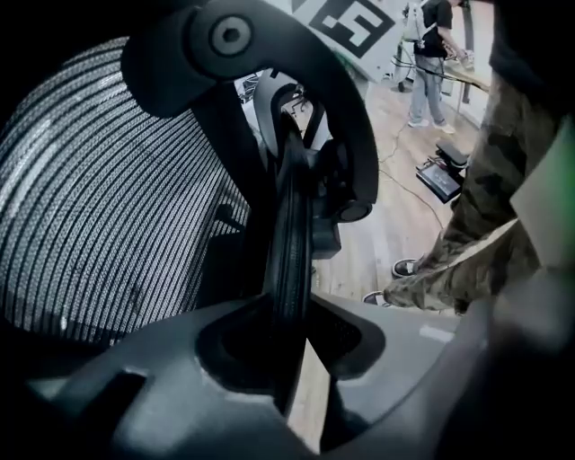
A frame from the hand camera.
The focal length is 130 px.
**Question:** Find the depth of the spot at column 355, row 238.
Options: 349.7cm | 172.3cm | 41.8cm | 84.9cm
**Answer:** 84.9cm

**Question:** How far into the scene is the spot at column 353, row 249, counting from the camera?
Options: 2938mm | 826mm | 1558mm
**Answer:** 826mm

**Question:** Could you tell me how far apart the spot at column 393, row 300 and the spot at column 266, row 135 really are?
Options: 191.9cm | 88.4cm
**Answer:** 88.4cm

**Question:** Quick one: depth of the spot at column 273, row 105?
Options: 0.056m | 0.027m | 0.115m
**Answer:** 0.115m

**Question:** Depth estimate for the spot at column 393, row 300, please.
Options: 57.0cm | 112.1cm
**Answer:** 57.0cm

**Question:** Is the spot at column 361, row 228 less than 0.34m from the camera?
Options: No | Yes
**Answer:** No

